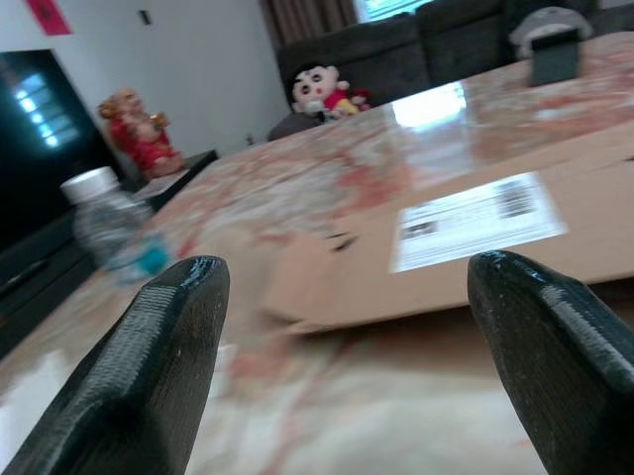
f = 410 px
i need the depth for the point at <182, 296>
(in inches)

~2.9 inches

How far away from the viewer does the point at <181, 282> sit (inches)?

~3.1 inches

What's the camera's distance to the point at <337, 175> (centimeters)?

~55.9 centimeters

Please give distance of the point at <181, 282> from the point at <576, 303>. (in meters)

~0.070 meters

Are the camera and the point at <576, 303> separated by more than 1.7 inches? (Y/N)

Y

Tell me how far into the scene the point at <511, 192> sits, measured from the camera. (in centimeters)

~28.6 centimeters

